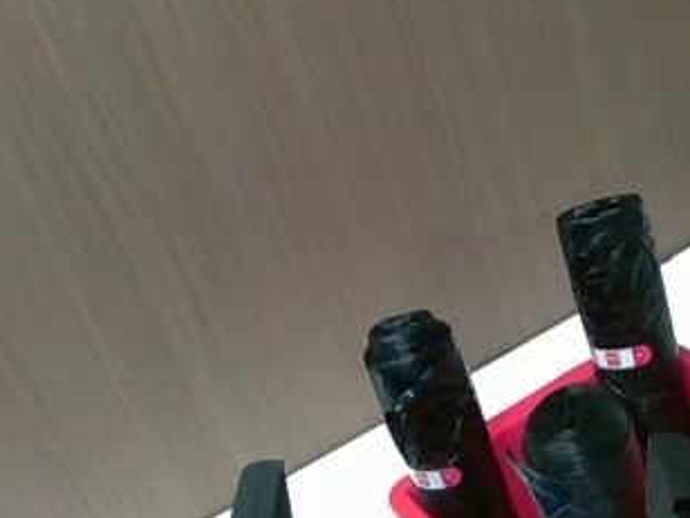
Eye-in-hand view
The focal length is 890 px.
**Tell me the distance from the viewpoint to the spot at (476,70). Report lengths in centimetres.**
Depth: 59.9 cm.

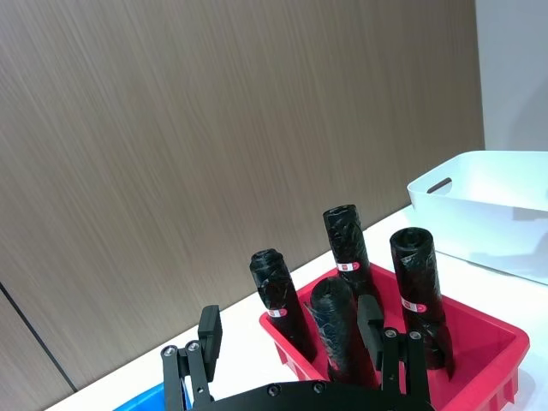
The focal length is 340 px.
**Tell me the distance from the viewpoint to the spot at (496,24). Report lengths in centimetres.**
Depth: 72.4 cm.

